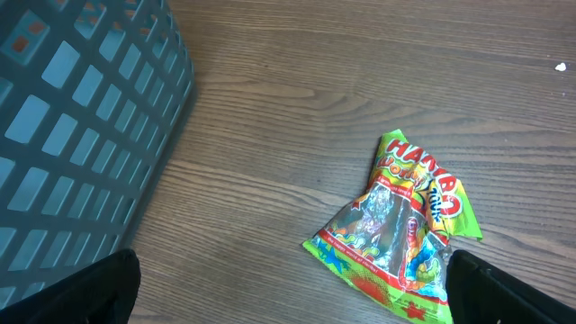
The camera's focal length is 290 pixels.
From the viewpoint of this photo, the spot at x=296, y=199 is 12.7 in away.
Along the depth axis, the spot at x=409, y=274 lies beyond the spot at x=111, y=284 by 7.2 in.
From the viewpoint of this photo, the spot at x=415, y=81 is 13.9 in away.
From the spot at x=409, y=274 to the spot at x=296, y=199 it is 5.2 in.
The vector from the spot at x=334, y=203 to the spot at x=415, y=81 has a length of 7.1 in.
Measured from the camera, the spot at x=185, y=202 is 13.2 in away.
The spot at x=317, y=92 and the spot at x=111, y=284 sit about 12.6 in from each other.
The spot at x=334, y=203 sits 12.5 in from the camera.
